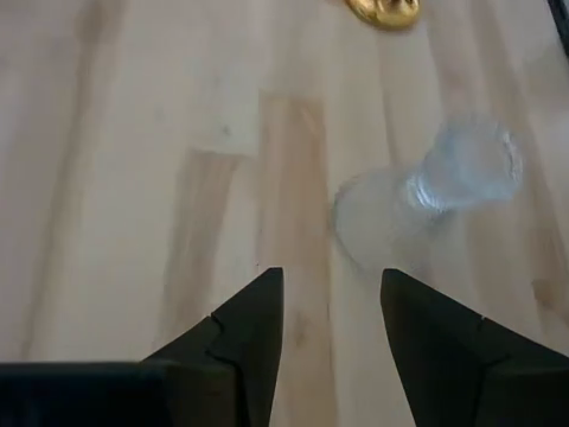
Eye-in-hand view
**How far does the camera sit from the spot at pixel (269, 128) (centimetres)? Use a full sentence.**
The camera sees the spot at pixel (269, 128) at a depth of 24.6 centimeters.

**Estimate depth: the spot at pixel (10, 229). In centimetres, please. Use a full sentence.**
The spot at pixel (10, 229) sits 18.5 centimeters from the camera.

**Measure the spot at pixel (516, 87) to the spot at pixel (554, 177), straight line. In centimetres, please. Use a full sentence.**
The 3D distance between the spot at pixel (516, 87) and the spot at pixel (554, 177) comes to 9.0 centimeters.

